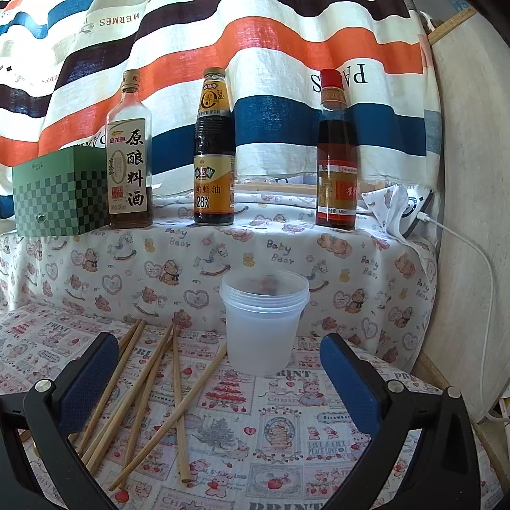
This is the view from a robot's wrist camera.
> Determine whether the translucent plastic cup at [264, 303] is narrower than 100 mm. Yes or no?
Yes
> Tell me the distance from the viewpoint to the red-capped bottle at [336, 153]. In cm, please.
Roughly 28.8 cm
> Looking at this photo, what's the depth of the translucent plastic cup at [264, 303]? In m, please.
Roughly 0.218 m
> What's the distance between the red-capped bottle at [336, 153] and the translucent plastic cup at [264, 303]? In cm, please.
Roughly 24.2 cm
